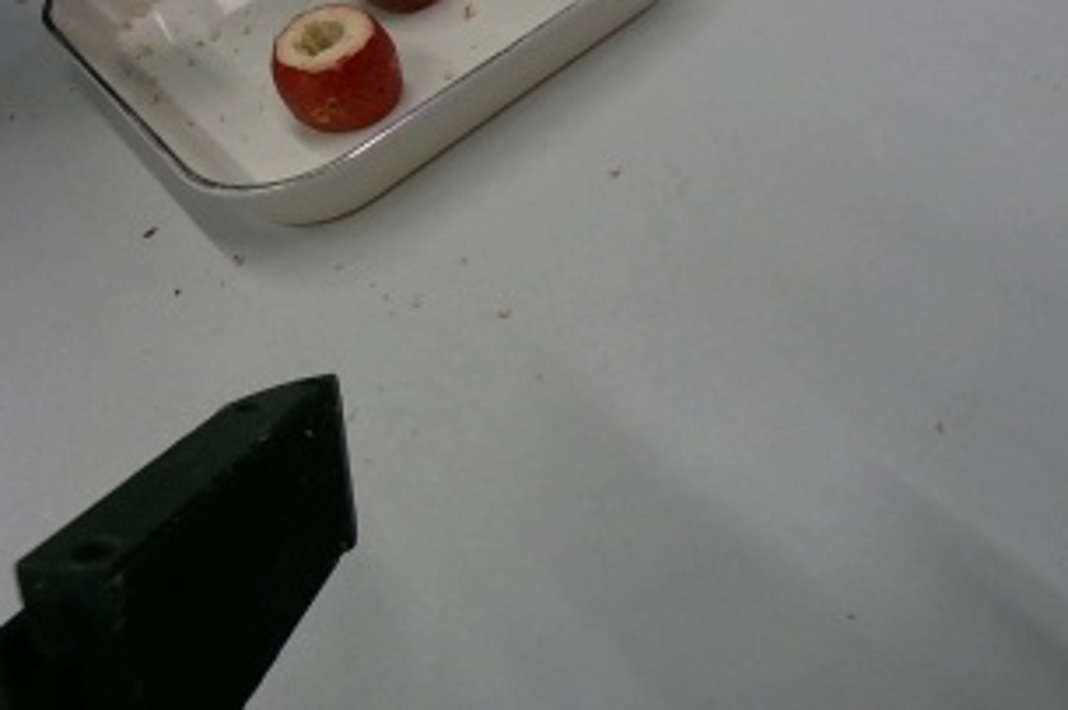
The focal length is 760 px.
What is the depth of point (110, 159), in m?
0.205
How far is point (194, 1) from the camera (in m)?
0.240
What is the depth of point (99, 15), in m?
0.232
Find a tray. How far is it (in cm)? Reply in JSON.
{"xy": [166, 43], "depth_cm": 22.8}
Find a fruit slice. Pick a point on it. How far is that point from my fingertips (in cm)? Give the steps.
Where the fingertips would meet: at (703, 390), depth ≈ 11.2 cm
Fruit slice: at (337, 68), depth ≈ 17.8 cm
Ahead = object depth − fingertip depth = 17.8 − 11.2 = 6.6 cm
Right of the fingertips ≈ -8.0 cm
Down from the fingertips ≈ -7.2 cm
Straight-line distance = √(ahead² + right² + down²) = √(6.6² + (-8.0)² + (-7.2)²) = 12.6 cm
